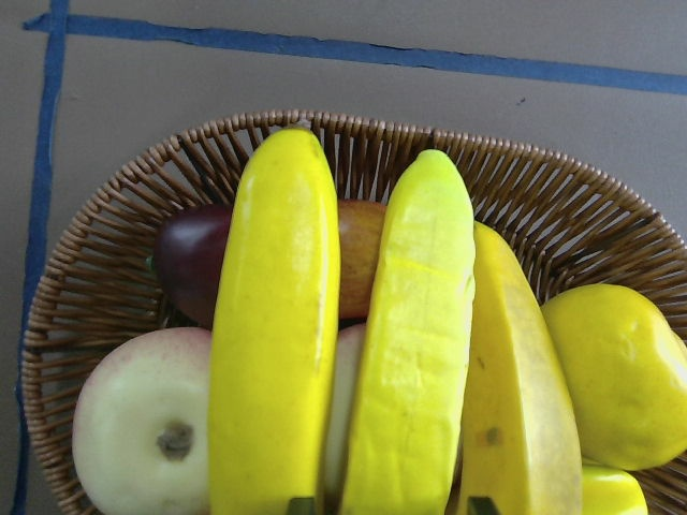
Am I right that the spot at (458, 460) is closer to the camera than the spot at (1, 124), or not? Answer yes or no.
yes
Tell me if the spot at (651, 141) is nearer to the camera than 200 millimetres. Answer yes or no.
no
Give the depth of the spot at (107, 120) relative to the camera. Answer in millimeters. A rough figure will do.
256
